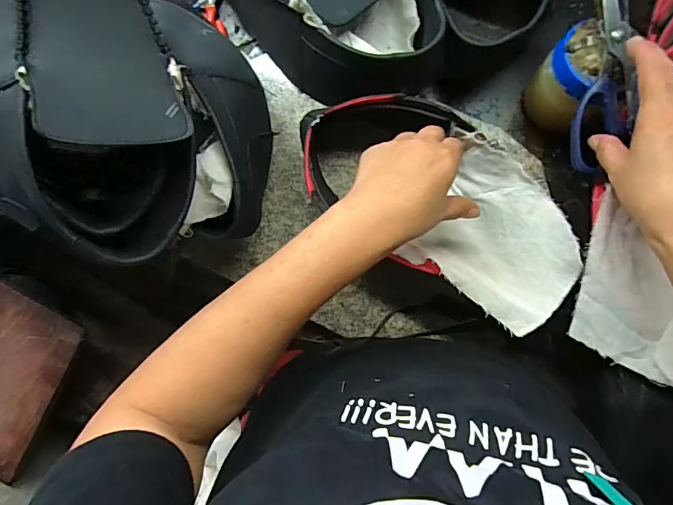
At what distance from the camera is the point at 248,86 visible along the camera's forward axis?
429 millimetres

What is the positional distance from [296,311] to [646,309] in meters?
0.296

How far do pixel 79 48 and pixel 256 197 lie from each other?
0.179 meters

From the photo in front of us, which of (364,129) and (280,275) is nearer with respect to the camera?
(280,275)

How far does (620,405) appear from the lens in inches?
14.95

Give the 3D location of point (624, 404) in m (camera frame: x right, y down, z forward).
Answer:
(0.242, 0.128, 0.377)

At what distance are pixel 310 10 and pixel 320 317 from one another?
307mm

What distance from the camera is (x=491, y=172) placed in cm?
41.6

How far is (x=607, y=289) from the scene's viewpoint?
14.92 inches

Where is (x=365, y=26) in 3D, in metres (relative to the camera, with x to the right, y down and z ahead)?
(0.031, -0.244, 0.472)

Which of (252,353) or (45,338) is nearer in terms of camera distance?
(252,353)

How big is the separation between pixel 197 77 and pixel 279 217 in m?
0.167

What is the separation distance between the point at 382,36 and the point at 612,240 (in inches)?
11.97

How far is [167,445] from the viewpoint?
9.89 inches

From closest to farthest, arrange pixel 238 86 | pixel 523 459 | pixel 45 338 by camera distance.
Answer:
pixel 523 459 → pixel 238 86 → pixel 45 338

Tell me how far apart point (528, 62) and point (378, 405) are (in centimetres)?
41.8

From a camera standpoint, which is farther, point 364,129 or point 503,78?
point 503,78

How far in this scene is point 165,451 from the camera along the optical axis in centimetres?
24.5

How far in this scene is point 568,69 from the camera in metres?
0.389

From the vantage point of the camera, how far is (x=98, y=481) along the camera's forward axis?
0.219 meters

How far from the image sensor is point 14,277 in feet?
2.351

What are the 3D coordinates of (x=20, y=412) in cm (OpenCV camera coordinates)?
(-52.4, 26.6, 70.4)

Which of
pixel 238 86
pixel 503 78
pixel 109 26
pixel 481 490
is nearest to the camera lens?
pixel 481 490
